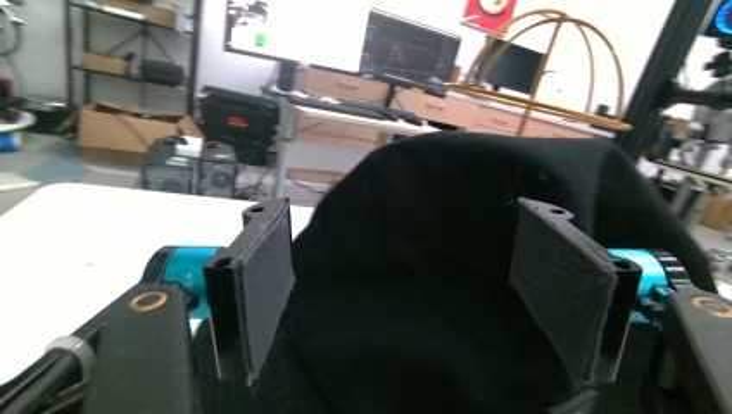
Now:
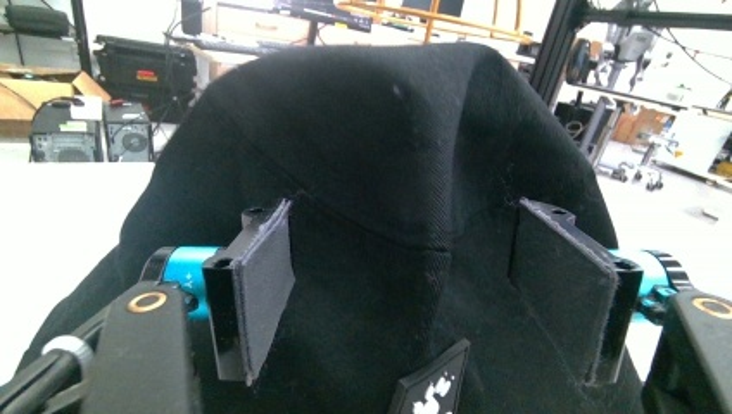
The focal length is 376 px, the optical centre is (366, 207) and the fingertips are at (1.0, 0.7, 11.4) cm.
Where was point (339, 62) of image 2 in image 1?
[490, 149]
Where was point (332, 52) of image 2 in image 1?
[482, 140]
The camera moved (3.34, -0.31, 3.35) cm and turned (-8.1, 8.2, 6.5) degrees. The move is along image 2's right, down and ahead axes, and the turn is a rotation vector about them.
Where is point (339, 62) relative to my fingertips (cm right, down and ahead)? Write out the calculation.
In image 1: (490, 149)
Lens distortion: small
Corrected for the turn = (490, 149) rotated by (8.1, -8.2, -6.5) degrees = (426, 85)
Parallax in x = 426 − 339 = 87 px
Pixels from centre = 426 − 366 = 60 px
Depth = (focal length × move right − pixels from centre × move ahead) ÷ parallax = (376 × 3.34 − 60 × 3.35) ÷ 87 = (1255.84 − 201) ÷ 87 = 1054.84 ÷ 87 = 12.1 cm
Right of the camera = (x − centre x) × depth ÷ focal length = (339 − 366) × 12.1 ÷ 376 = -0.9 cm
Down from the camera = (y − centre y) × depth ÷ focal length = (62 − 207) × 12.1 ÷ 376 = -4.7 cm
From the fingertips = (right, down, depth) − fingertips = (-0.9, -4.7, 12.1) − (1.0, 0.7, 11.4) = (-1.9, -5.4, 0.7) cm
Between the fingers? no
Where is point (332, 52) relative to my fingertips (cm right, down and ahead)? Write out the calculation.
In image 1: (482, 140)
Lens distortion: small
Corrected for the turn = (482, 140) rotated by (8.1, -8.2, -6.5) degrees = (417, 77)
Parallax in x = 417 − 332 = 85 px
Pixels from centre = 417 − 366 = 51 px
Depth = (focal length × move right − pixels from centre × move ahead) ÷ parallax = (376 × 3.34 − 51 × 3.35) ÷ 85 = (1255.84 − 170.85) ÷ 85 = 1084.99 ÷ 85 = 12.8 cm
Right of the camera = (x − centre x) × depth ÷ focal length = (332 − 366) × 12.8 ÷ 376 = -1.2 cm
Down from the camera = (y − centre y) × depth ÷ focal length = (52 − 207) × 12.8 ÷ 376 = -5.3 cm
From the fingertips = (right, down, depth) − fingertips = (-1.2, -5.3, 12.8) − (1.0, 0.7, 11.4) = (-2.2, -6.0, 1.4) cm
Between the fingers? no
